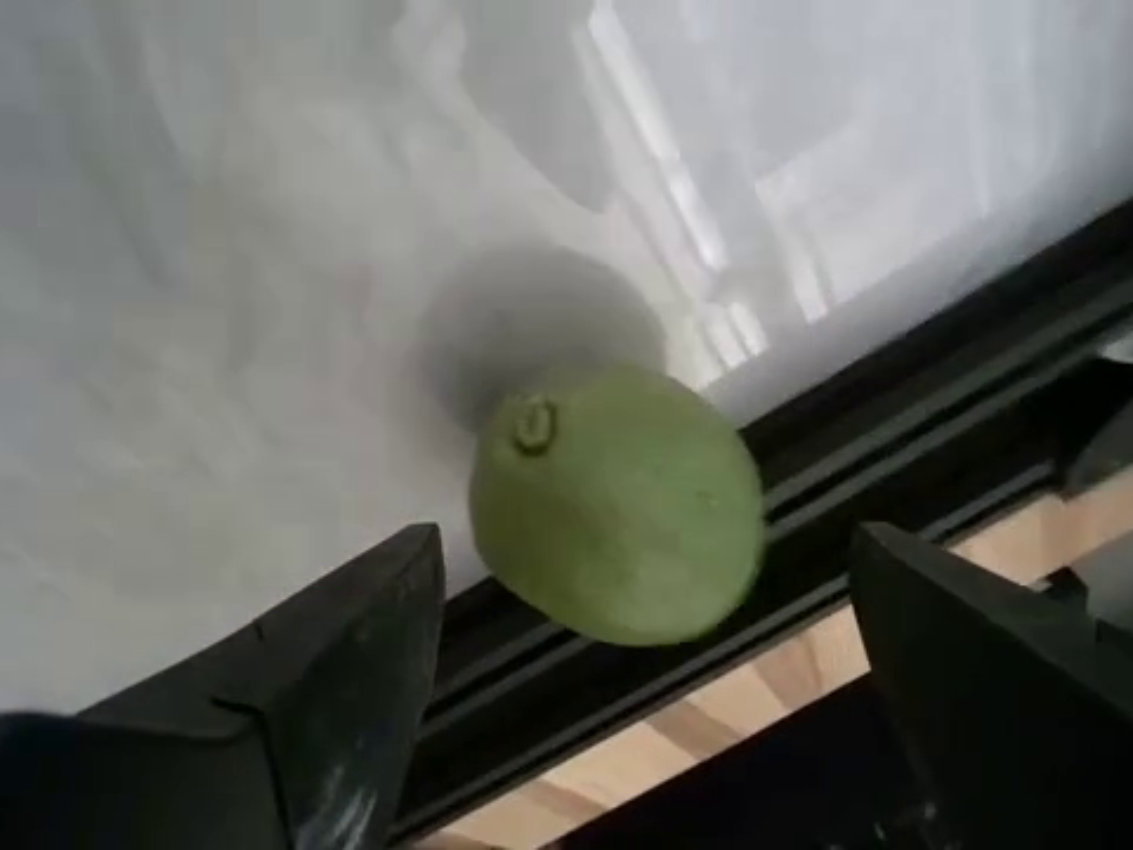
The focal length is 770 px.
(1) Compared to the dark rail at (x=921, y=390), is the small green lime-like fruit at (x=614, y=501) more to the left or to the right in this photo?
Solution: Left.
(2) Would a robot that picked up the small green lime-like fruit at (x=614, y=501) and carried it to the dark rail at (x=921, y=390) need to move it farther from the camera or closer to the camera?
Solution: Farther.
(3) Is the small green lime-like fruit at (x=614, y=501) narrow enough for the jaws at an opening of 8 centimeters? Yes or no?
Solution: Yes.
